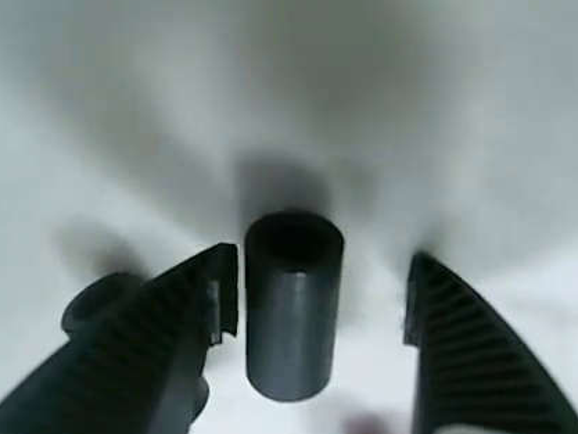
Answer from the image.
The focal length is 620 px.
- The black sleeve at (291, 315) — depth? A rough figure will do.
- 5 inches from the camera.
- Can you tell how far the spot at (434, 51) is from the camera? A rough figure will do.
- Its depth is about 4 inches.
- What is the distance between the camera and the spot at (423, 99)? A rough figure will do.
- Somewhere near 4 inches.
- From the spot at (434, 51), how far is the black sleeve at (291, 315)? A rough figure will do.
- Roughly 2 inches.
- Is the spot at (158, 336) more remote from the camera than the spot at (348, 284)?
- No
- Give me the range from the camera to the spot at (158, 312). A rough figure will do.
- Approximately 4 inches.
